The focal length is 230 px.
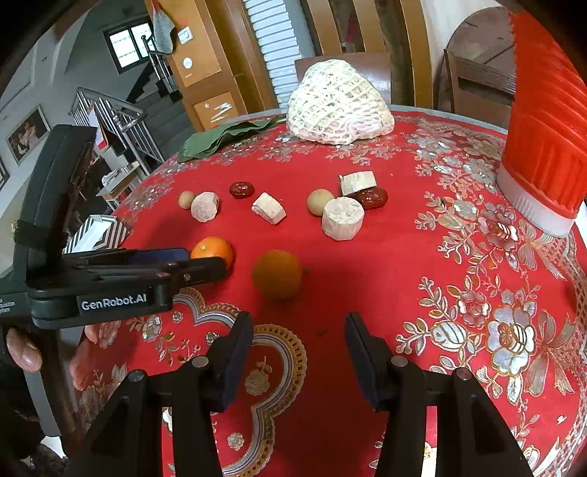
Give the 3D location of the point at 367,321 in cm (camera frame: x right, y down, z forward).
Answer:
(4.5, 3.8, 13.2)

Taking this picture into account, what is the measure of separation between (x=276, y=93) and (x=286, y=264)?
1.07m

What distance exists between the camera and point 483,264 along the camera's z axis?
12.9cm

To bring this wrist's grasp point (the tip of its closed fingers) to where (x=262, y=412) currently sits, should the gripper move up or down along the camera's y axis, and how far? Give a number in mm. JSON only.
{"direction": "down", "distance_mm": 53}

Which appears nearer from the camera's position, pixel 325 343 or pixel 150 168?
pixel 325 343

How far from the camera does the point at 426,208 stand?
17.7 centimetres

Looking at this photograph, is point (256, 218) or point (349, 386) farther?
point (256, 218)

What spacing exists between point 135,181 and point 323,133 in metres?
2.75

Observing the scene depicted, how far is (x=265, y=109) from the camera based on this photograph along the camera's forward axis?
904 millimetres

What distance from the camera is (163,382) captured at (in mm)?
62

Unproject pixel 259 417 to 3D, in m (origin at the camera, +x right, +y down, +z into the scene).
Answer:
(-0.021, 0.093, 0.110)

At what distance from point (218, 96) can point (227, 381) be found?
47.55 inches

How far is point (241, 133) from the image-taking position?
1.217 ft

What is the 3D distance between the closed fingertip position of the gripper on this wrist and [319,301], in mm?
27

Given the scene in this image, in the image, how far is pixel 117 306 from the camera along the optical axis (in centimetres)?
7.8

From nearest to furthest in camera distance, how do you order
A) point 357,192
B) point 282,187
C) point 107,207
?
1. point 357,192
2. point 282,187
3. point 107,207

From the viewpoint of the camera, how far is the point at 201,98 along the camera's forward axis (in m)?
0.88

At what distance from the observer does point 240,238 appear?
0.21 meters

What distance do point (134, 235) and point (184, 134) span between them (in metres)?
2.61

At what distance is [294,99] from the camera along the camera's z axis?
27.3 centimetres

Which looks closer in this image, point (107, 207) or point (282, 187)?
point (282, 187)

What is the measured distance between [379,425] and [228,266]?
0.16 metres

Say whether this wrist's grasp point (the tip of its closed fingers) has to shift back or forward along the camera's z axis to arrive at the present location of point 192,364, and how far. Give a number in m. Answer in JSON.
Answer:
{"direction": "back", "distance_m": 0.061}

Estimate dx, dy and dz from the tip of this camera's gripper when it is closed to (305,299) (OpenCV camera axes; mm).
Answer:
(6, -10, 24)

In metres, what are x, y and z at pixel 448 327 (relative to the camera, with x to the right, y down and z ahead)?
(0.096, 0.042, 0.114)

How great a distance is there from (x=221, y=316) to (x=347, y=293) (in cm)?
9.3

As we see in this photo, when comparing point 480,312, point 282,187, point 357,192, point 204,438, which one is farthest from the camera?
point 282,187
